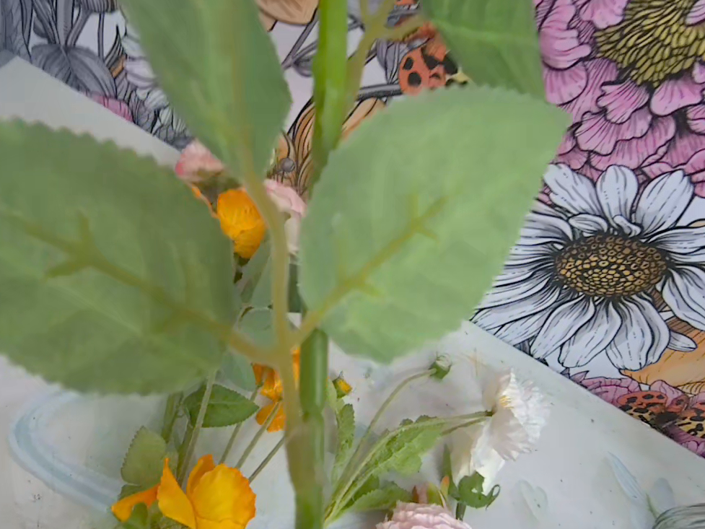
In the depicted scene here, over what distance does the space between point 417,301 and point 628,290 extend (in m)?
0.548

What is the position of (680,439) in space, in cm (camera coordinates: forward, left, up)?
(70.0, -44.9, -22.9)

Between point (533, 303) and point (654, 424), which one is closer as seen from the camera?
point (533, 303)

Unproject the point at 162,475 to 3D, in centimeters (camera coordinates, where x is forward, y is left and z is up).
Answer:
(23.5, 9.9, -10.3)

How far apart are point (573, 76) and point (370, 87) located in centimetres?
16.3

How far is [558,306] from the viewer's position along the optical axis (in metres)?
0.572

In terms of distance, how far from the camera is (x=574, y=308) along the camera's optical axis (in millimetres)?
571

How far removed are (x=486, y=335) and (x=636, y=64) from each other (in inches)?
11.07

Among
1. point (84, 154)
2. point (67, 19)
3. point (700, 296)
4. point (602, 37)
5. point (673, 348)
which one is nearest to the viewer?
point (84, 154)

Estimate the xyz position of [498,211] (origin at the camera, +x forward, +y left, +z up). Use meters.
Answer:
(0.074, -0.021, 0.007)

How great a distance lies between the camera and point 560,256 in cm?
53.0

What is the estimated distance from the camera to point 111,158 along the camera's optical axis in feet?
0.225

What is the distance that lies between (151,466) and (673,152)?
47.2 centimetres

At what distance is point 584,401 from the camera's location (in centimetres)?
60.3

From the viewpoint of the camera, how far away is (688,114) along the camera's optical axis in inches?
17.01

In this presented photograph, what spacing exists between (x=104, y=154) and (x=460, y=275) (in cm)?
5.5

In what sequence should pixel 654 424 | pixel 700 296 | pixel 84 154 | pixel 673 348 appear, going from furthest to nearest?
1. pixel 654 424
2. pixel 673 348
3. pixel 700 296
4. pixel 84 154

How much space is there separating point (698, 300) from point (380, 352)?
0.585 meters

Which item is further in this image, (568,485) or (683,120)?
(568,485)

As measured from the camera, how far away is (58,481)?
0.850 feet

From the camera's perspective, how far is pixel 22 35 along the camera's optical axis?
1.458ft

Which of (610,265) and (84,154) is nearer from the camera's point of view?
(84,154)

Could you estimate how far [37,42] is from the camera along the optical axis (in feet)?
1.467
